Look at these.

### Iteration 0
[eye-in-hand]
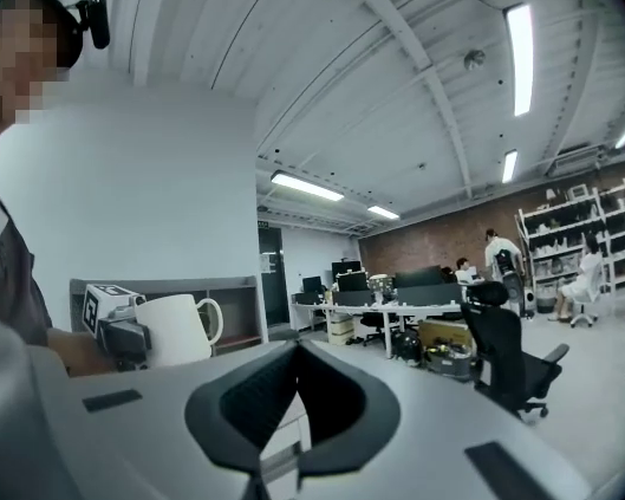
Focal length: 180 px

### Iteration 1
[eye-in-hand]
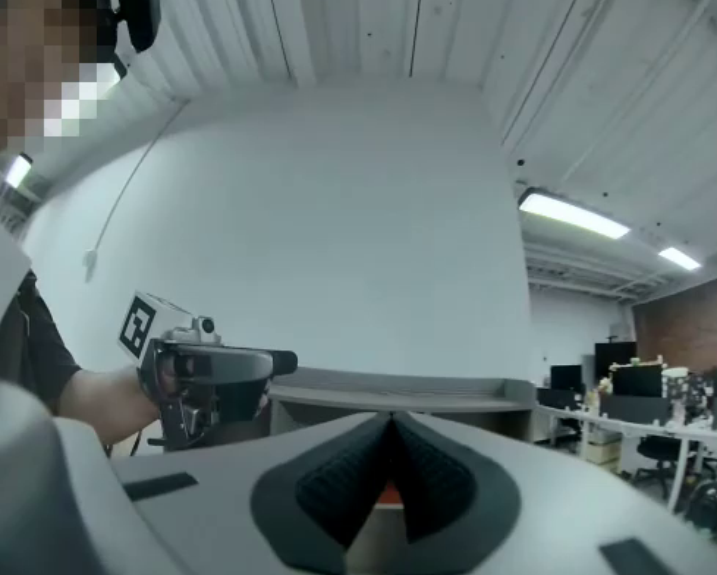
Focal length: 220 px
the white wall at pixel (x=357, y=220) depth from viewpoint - 0.7 m
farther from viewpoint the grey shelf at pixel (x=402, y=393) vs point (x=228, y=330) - point (x=228, y=330)
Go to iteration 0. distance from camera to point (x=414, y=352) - 1.8 m
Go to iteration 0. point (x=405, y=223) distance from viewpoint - 4.8 m
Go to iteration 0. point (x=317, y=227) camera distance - 4.8 m
